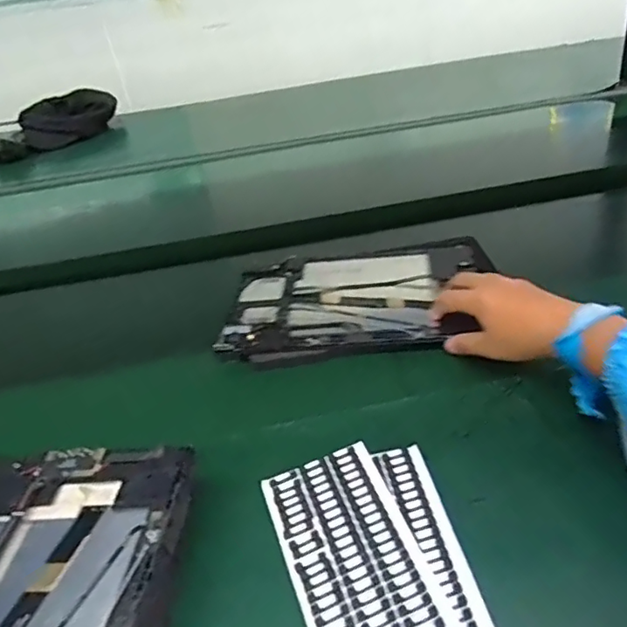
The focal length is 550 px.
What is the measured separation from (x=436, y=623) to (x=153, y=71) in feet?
7.09

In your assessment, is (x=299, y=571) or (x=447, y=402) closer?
(x=299, y=571)

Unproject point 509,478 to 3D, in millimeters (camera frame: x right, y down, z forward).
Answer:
(125, 105, 344)

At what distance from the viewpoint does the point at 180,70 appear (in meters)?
2.08

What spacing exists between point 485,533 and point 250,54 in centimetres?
205.8

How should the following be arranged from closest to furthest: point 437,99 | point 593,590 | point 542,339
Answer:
point 593,590 → point 542,339 → point 437,99

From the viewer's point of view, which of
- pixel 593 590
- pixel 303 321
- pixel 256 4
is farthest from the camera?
pixel 256 4

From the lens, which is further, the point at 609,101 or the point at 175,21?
the point at 175,21

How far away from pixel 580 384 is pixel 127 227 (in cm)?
152.7

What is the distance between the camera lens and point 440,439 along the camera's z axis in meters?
0.38

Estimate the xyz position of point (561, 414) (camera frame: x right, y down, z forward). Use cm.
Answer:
(17.3, 7.0, 37.0)

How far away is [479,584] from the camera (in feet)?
0.98

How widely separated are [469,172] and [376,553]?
1005mm

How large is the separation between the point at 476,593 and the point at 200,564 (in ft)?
0.53

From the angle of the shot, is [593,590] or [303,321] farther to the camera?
[303,321]

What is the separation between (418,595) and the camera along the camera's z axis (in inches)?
11.61

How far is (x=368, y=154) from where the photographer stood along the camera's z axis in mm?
1247

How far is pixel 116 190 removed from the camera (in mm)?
1665

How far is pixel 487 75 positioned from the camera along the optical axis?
1347 millimetres

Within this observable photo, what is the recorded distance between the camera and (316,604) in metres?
0.30

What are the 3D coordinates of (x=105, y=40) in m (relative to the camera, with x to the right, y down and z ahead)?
(-0.707, -0.938, 1.959)

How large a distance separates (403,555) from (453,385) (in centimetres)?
14.5

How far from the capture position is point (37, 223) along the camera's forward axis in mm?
1791
